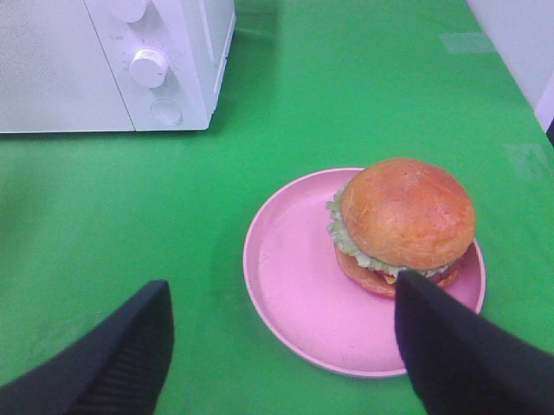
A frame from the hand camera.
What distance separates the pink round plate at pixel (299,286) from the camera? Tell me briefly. In camera coordinates, the pink round plate at pixel (299,286) has a depth of 399 mm.
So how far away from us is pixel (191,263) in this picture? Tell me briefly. Relative to the camera, pixel (191,263) sits at a depth of 423 mm.
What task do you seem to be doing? I seem to be picking up a burger from a plate or placing it there.
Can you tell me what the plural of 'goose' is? Geese.
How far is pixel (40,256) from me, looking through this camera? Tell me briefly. Pixel (40,256) appears at a camera distance of 439 mm.
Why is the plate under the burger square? It isn't square; it's round.
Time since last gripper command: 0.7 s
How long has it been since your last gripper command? It has been 0.7 seconds since my last gripper command.
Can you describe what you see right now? I see a burger with lettuce on a round pink plate, set on a green surface with a white boxy object behind it and the dark, blurry tips of my gripper in front.
